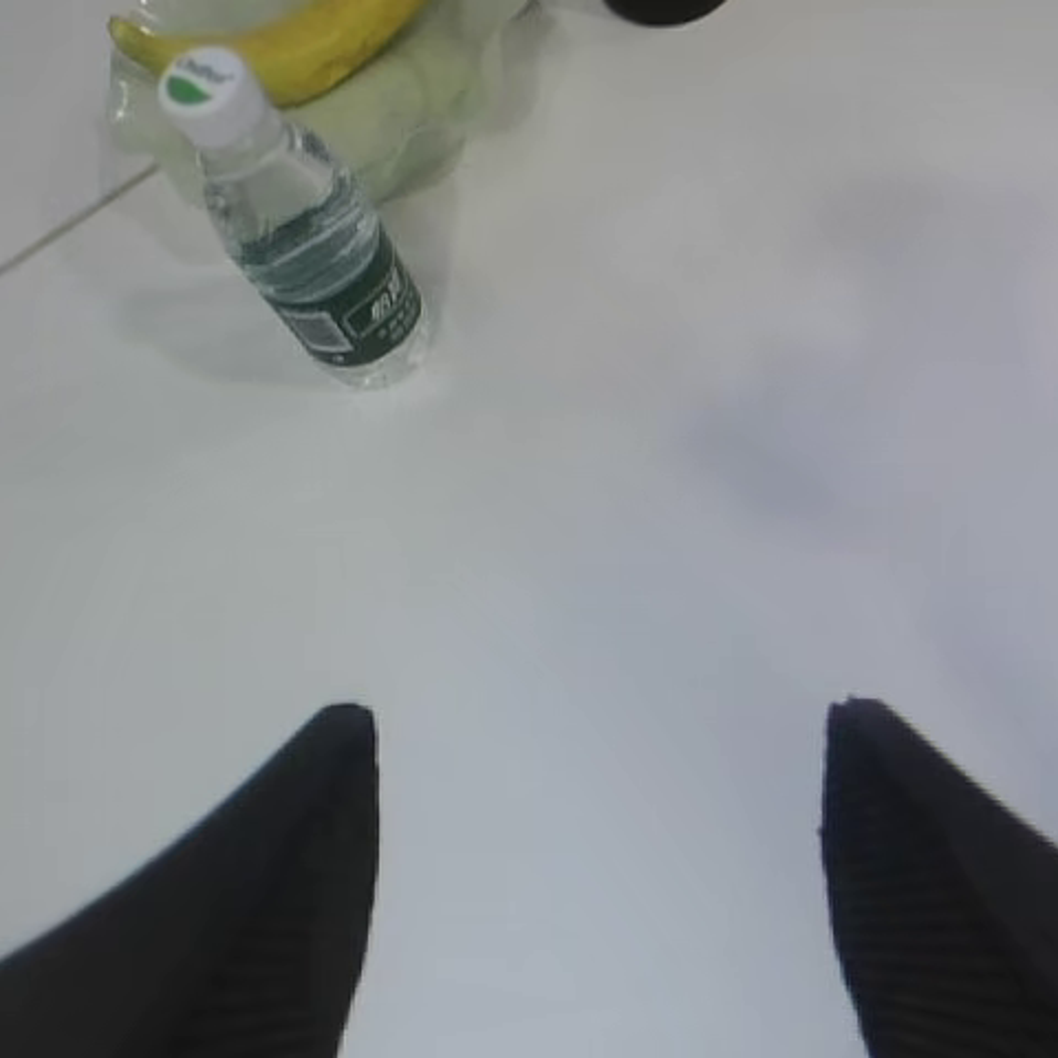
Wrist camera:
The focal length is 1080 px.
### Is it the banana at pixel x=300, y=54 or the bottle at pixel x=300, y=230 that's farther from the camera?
When the banana at pixel x=300, y=54 and the bottle at pixel x=300, y=230 are compared by camera distance, the farther is the banana.

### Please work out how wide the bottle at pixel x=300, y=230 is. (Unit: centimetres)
Measured across, the bottle at pixel x=300, y=230 comes to 5.6 cm.

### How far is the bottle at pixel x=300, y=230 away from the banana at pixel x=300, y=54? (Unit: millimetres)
The vector from the bottle at pixel x=300, y=230 to the banana at pixel x=300, y=54 has a length of 198 mm.

